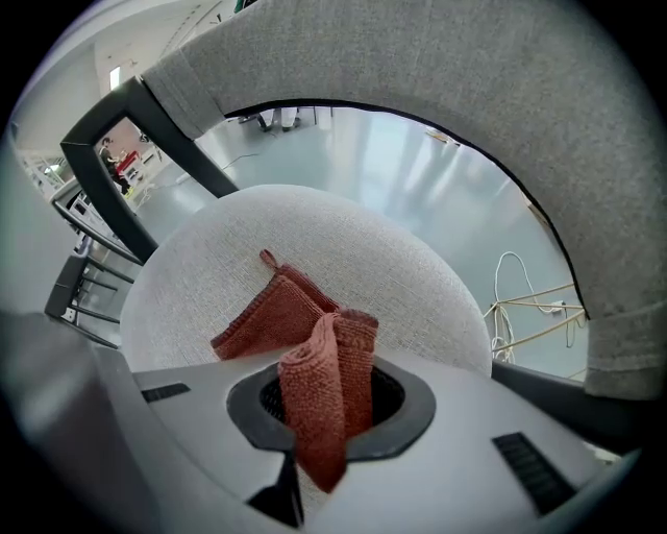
**Looking at this photo, what's the depth of the seat at (312, 241)?**
144 mm

**distance camera the point at (418, 313)**
121 mm

**How far is the point at (241, 160) from me, looking through this camera?**
1053 mm

**Give me the range from the camera to the point at (332, 123).**
1339 mm

**Could you estimate how far the point at (327, 180) is from the camera?**
892 mm

**Taking depth into account, what's the distance between the point at (291, 137) and the seat at (312, 241)?**
1625 mm

